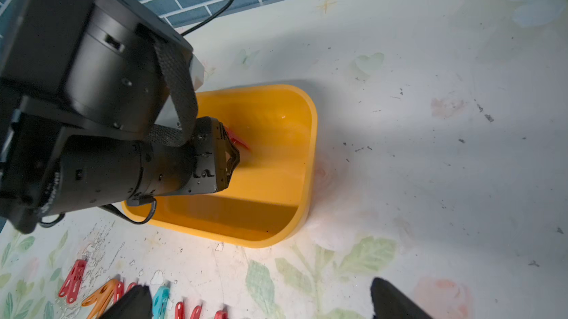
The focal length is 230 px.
Is the red clothespin located at x=69, y=290 positioned to the left or right of the gripper in this frame? Left
Checking: how far is the red clothespin located at x=69, y=290 from my camera right now? 13.8 inches
